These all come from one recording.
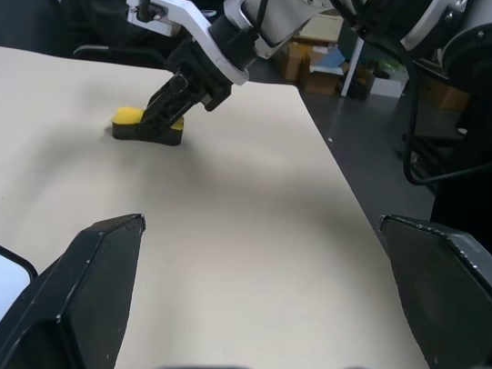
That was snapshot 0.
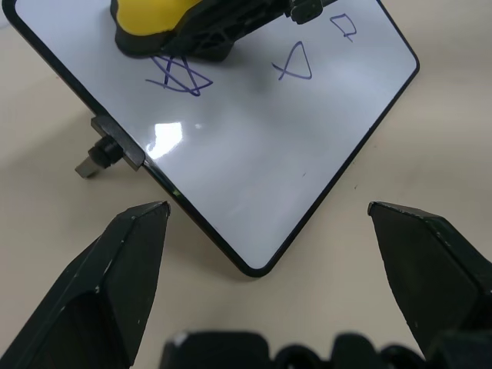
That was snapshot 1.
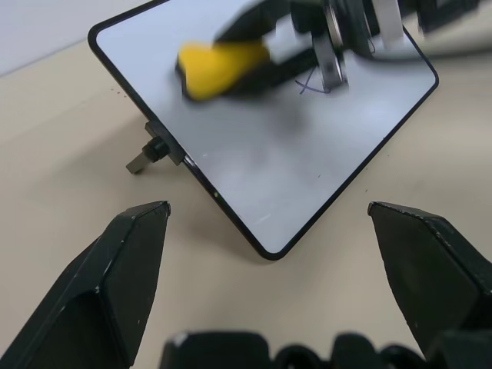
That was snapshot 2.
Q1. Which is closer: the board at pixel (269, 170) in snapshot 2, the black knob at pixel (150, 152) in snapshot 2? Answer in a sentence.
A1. In the depth comparison of the board at pixel (269, 170) in snapshot 2 and the black knob at pixel (150, 152) in snapshot 2, the closer one is the black knob.

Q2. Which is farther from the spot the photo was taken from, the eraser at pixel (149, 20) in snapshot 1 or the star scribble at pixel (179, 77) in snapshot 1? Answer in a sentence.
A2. Comparing the star scribble at pixel (179, 77) in snapshot 1 and the eraser at pixel (149, 20) in snapshot 1, the more distant object is the star scribble.

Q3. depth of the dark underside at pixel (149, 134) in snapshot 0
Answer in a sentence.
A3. Along the camera's viewing axis, the dark underside at pixel (149, 134) in snapshot 0 is 13.6 inches out.

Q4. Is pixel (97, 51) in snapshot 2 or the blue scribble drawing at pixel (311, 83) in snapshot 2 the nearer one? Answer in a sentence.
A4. Of pixel (97, 51) in snapshot 2 and the blue scribble drawing at pixel (311, 83) in snapshot 2, the one in front from the camera's view is pixel (97, 51) in snapshot 2.

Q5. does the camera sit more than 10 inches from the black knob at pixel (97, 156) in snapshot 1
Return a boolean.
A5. False

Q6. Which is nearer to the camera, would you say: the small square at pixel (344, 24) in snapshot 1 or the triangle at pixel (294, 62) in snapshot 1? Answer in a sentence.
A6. Measured from the camera, the closer of the small square at pixel (344, 24) in snapshot 1 and the triangle at pixel (294, 62) in snapshot 1 is the triangle.

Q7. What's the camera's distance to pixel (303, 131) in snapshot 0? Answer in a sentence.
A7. Looking through the camera, pixel (303, 131) in snapshot 0 is about 17.4 inches away.

